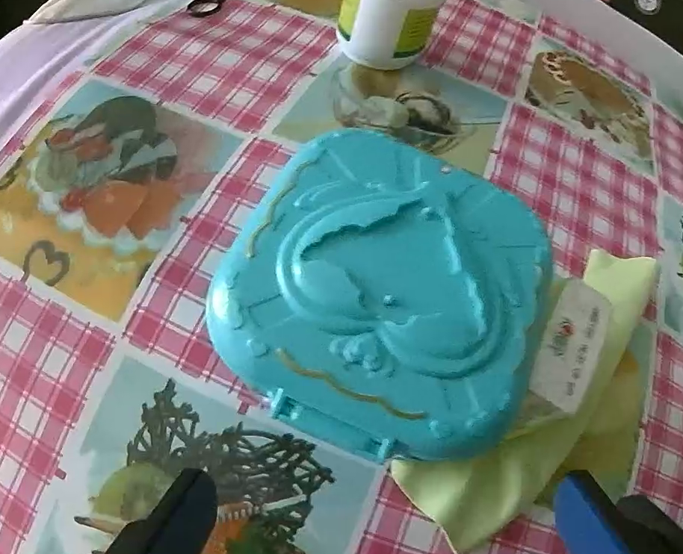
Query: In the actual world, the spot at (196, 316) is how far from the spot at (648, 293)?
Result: 8.2 inches
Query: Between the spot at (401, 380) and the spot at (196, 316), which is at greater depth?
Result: the spot at (196, 316)
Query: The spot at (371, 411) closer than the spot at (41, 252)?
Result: yes
